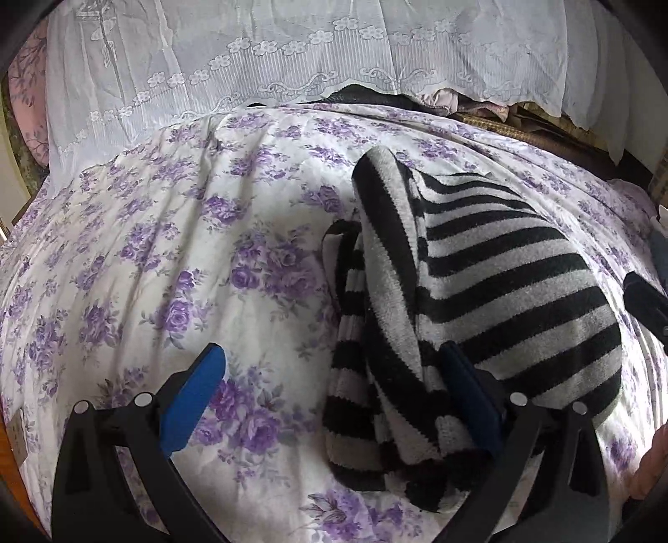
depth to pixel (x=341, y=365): 11.6cm.
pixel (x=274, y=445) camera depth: 9.3cm.
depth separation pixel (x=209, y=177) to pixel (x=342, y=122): 10.3cm.
